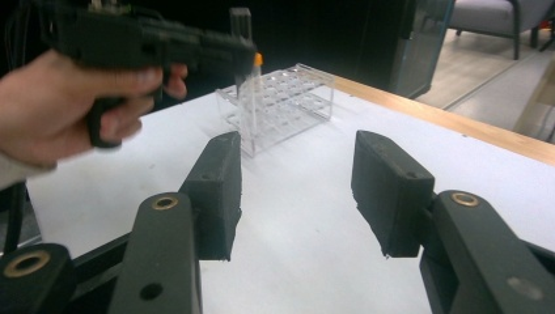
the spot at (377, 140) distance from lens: 3.7 in
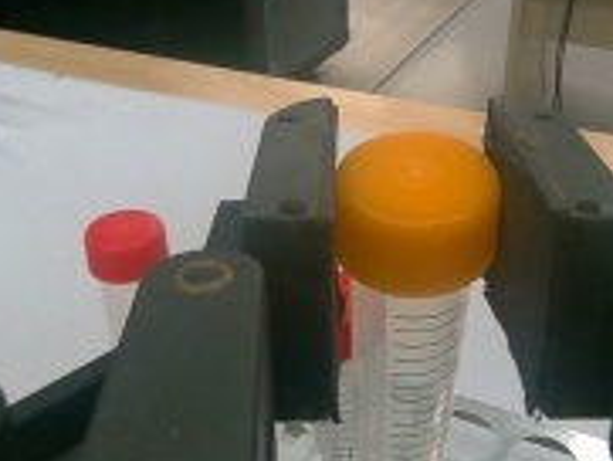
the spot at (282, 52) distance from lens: 75.1 in
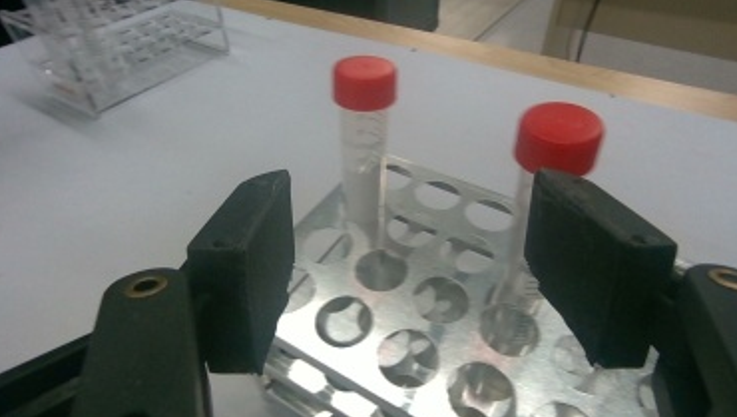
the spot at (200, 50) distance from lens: 18.1 in
